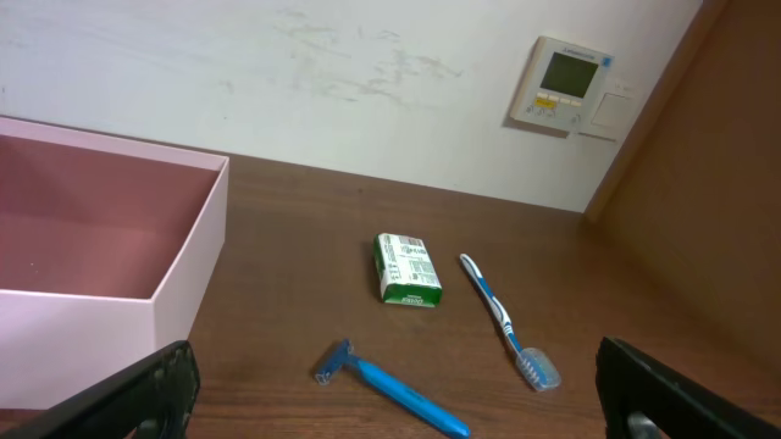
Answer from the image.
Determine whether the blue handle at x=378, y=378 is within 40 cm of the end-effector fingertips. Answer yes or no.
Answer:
yes
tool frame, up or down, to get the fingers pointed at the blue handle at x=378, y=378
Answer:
down
